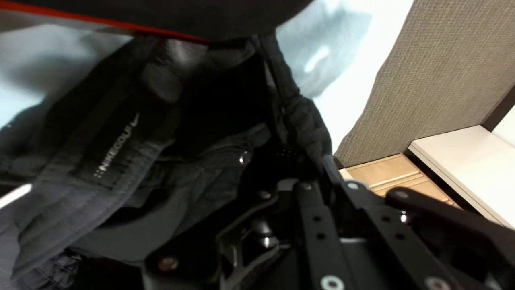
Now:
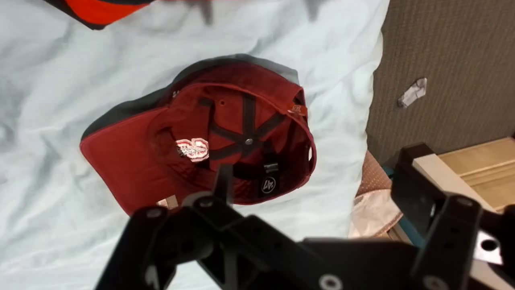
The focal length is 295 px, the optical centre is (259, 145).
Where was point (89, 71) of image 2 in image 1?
out of view
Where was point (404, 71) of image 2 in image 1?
hidden
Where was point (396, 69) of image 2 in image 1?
hidden
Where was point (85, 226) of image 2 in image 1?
out of view
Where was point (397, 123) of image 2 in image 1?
hidden
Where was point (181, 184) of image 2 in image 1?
out of view
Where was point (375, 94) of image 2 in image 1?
hidden
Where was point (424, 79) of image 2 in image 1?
hidden
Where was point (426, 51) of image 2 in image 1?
hidden
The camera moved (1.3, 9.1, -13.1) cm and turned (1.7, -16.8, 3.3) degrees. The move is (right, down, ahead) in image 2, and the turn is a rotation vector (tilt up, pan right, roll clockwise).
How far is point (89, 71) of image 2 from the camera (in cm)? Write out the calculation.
In image 1: out of view, so can't triangulate
Estimated depth ≈ 28.1 cm
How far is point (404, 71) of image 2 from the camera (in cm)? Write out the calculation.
In image 1: hidden, so can't triangulate
Estimated depth ≈ 137.0 cm
